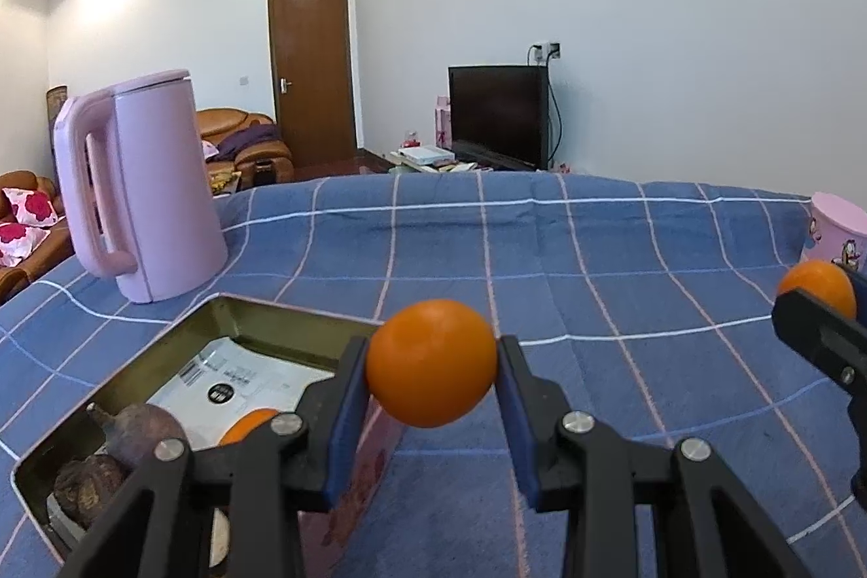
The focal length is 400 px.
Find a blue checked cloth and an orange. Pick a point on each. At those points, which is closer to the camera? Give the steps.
Blue checked cloth: at (634, 296), depth ~ 30.8 cm
Orange: at (434, 355), depth ~ 9.9 cm
Comparison: 9.9 < 30.8
Answer: orange
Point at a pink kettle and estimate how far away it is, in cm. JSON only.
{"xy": [161, 245], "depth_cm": 31.9}
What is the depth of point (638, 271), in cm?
34.4
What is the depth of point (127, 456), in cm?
12.6
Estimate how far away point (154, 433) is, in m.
0.14
